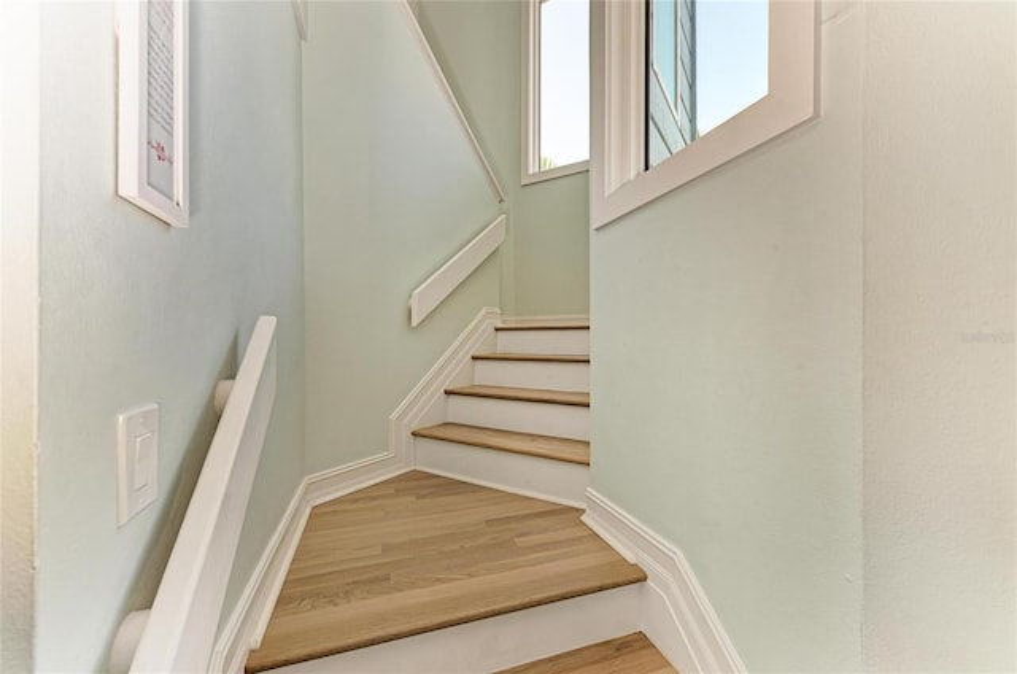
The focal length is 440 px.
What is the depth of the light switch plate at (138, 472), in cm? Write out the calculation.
Edge pixels: (136, 407), (136, 515)
Actual size ~ 12.3 cm
Size in the image = 515 - 407 = 108 px
Distance from the camera = focal length * actual size / size in the image = 440 * 12.3 / 108 = 50.1 cm
